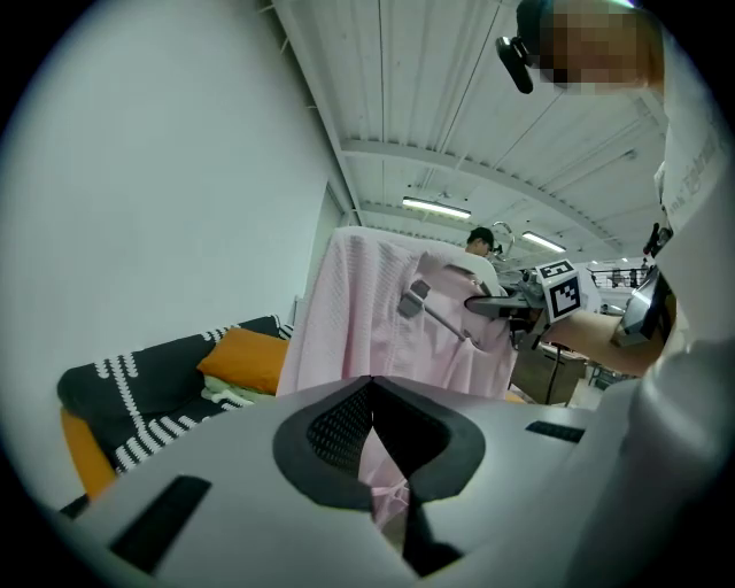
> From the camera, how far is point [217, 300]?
859 mm
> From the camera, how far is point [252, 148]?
796 mm
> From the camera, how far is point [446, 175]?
2002 mm
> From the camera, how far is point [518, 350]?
247 mm
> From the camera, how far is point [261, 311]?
1311 mm
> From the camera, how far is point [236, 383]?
716 mm
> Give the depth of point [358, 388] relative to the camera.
90 mm
